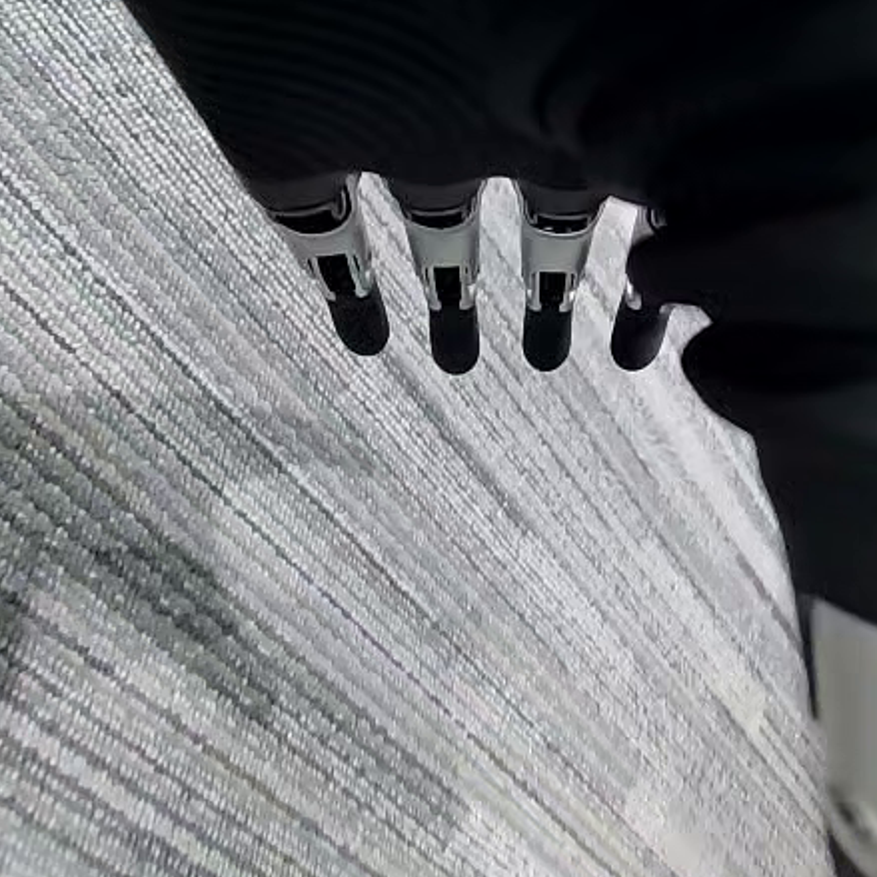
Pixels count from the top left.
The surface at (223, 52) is 20.8 centimeters above the floor.
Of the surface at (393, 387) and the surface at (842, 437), the surface at (842, 437) is higher.
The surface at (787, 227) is 25.5 centimeters above the floor.
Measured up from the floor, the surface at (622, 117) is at 24.3 centimeters.
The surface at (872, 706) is 24.9 centimeters above the floor.
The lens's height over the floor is 27.2 centimeters.
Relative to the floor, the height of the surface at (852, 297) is 25.7 centimeters.
